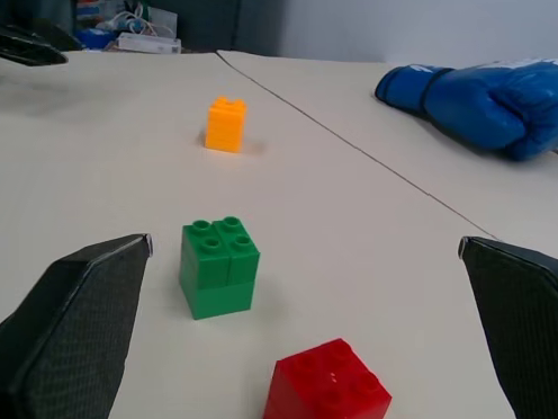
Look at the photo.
Q: Between the red cube near (326,408) and the spot at (421,144), which is further from where the shot was taken? Answer in a sentence.
A: Between the spot at (421,144) and the red cube near (326,408), the more distant from the lens is the spot at (421,144).
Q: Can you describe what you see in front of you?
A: I see a pale tabletop with a few toy building-brick blocks on it: a red one nearest, a green one behind it and an orange one farther back. A padded blue item that looks like a glove lies at the upper right, and there is some clutter with white cables at the far left. My two dark gripper fingers are visible at the left and right edges.
Q: I'd like to know the distance between the spot at (278,384) and the red cube near (326,408). Measure in mm. Answer in a sentence.
A: The 3D distance between the spot at (278,384) and the red cube near (326,408) comes to 20 millimetres.
Q: the depth at the spot at (374,181) in mm? Answer in a sentence.
A: In camera coordinates, the spot at (374,181) has a depth of 378 millimetres.
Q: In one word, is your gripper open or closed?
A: Open
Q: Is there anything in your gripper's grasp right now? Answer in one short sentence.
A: No, my gripper isn't holding anything.
